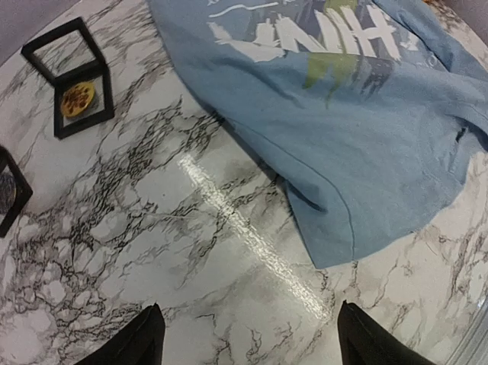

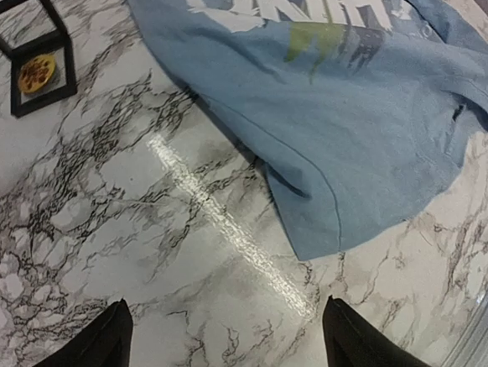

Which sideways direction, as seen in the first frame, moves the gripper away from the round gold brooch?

Right

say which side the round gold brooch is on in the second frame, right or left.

Left

